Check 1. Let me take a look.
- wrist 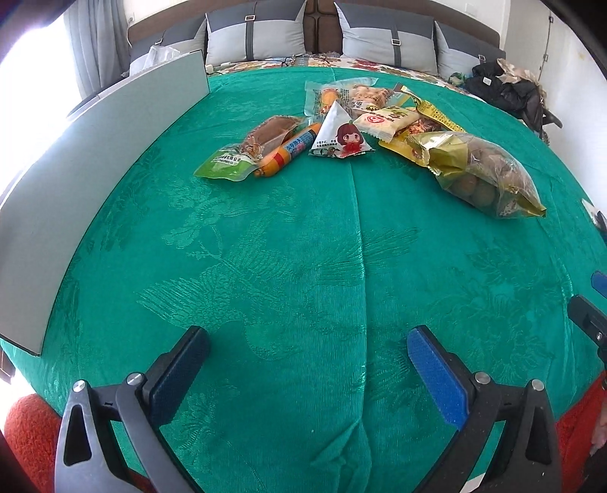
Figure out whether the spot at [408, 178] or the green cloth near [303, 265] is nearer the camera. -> The green cloth near [303, 265]
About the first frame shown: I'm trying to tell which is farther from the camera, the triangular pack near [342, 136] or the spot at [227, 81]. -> The spot at [227, 81]
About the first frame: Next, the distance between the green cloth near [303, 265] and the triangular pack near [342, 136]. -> 0.116 meters
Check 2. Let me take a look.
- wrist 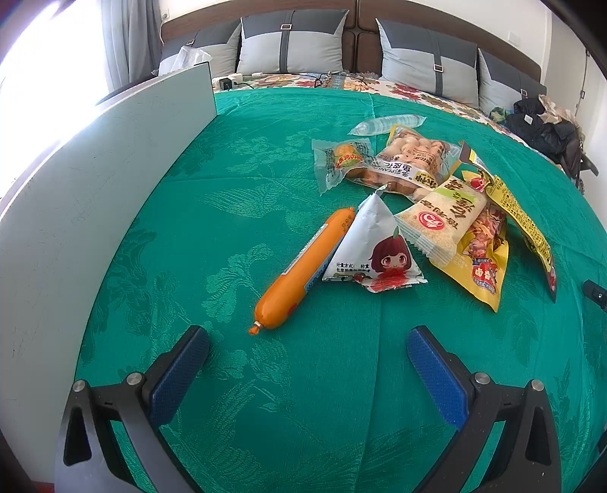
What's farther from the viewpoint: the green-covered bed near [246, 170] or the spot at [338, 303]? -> The green-covered bed near [246, 170]
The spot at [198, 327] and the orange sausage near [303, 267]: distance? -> 0.062 meters
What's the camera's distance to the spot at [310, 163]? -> 0.204 meters
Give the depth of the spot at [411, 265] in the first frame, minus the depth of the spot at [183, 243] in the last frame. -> -0.021 meters
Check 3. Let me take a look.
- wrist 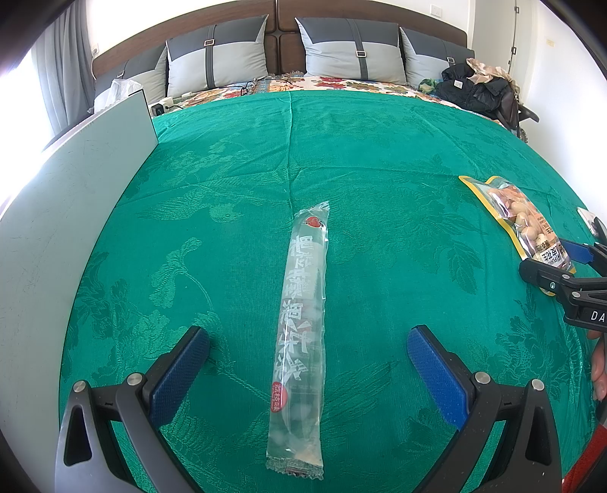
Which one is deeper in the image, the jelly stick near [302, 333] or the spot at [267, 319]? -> The spot at [267, 319]
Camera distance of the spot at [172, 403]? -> 0.065 meters
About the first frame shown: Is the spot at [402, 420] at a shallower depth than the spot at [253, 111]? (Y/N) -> Y
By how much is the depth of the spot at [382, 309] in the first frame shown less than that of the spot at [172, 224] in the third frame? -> 0.050 meters
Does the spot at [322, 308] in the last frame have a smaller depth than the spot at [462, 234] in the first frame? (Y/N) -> Y
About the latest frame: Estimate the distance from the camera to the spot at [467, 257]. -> 0.139 meters
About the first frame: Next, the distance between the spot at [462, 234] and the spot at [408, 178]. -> 0.064 meters
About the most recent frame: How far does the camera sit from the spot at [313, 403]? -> 0.082 meters
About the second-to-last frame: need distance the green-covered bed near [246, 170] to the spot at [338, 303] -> 0.148 meters
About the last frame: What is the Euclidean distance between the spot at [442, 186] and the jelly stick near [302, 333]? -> 0.195 meters
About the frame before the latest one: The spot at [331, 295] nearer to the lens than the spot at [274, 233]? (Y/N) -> Y
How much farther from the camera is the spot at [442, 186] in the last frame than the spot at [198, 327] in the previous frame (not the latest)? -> 0.088 meters
